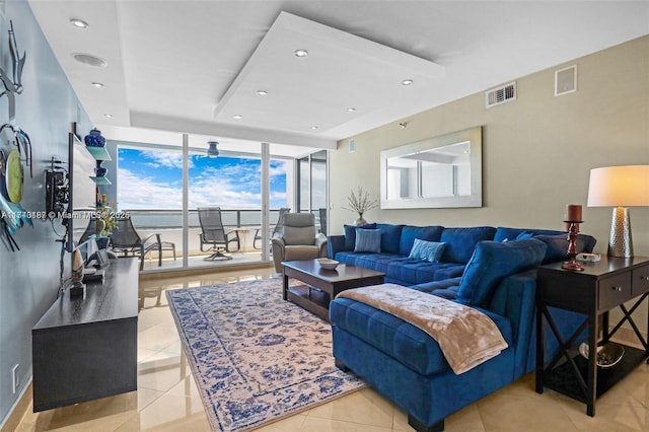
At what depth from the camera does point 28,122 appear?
6.54 feet

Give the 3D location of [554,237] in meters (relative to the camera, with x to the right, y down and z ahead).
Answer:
(1.55, 0.15, 2.23)

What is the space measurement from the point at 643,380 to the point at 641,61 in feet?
8.21

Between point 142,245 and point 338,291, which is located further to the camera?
point 142,245

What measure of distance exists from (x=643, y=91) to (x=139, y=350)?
4.62m

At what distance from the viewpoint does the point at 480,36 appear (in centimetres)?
271

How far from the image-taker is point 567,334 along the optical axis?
2.23m

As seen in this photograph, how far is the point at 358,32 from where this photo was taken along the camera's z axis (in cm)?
266

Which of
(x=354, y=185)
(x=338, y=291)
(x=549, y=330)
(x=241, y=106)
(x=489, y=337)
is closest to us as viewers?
(x=489, y=337)

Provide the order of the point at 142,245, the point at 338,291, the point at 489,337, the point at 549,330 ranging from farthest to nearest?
the point at 142,245 > the point at 338,291 > the point at 549,330 > the point at 489,337

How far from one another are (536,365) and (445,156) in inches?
120

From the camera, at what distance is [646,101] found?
8.94 ft

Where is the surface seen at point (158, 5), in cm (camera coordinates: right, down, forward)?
(-116, -147, 232)

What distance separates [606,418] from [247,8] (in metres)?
3.31

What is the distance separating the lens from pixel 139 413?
1.83 metres

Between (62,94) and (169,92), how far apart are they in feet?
4.65

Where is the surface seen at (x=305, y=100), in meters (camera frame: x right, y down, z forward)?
(-0.22, -1.35, 3.88)

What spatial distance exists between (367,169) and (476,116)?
224 cm

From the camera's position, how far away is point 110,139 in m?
5.78

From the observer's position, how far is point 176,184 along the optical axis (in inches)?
228

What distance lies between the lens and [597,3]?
7.57 ft

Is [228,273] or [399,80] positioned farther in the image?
[228,273]

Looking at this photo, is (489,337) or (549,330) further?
(549,330)
